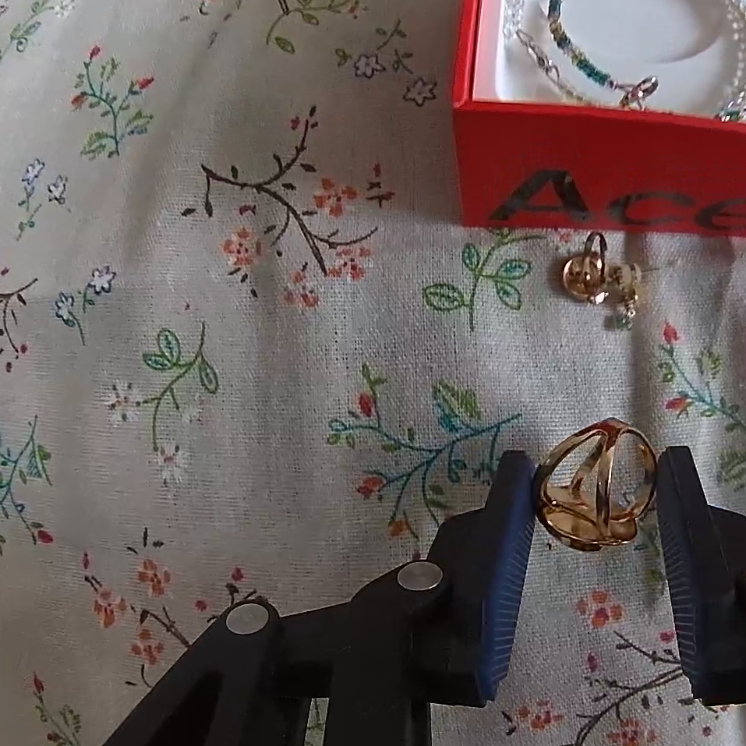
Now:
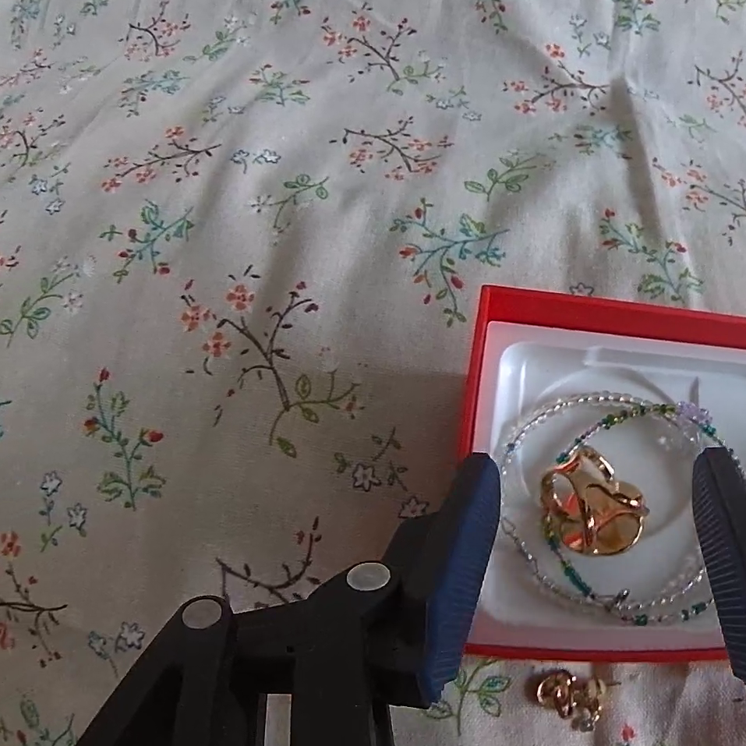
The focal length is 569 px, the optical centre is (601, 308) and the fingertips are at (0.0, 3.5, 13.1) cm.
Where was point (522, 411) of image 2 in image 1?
out of view
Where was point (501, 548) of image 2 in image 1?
[506, 57]
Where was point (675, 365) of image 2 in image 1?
out of view
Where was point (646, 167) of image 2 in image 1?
out of view
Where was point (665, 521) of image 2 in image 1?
[691, 52]
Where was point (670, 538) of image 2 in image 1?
[699, 65]
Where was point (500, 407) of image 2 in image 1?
out of view
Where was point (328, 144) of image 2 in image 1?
out of view
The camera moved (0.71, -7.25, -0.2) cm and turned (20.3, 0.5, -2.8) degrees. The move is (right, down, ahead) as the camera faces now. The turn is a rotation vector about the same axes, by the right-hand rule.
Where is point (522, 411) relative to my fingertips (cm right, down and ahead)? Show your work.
In image 1: out of view, so can't triangulate
Depth ≈ 15.0 cm
Right of the camera = (x - centre x) · depth / focal length = (522 - 601) · 15.0 / 569 = -2.1 cm
Down from the camera = (y - centre y) · depth / focal length = (411 - 308) · 15.0 / 569 = 2.7 cm
Offset = (right, down, depth) - fingertips = (-2.1, 2.7, 15.0) - (0.0, 3.5, 13.1) = (-2.1, -0.8, 1.9) cm
If I closed now, would that point be between the fingertips? no
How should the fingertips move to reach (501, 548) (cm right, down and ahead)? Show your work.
In image 1: (506, 57)
Lens distortion: too large to triangulate
Depth ≈ 13.1 cm
Right of the camera ≈ -2.5 cm
Down from the camera ≈ 6.0 cm
Offset = (right, down, depth) - fingertips = (-2.5, 6.0, 13.1) - (0.0, 3.5, 13.1) = (-2.5, 2.5, 0.0) cm
If I closed now, would that point be between the fingertips? no
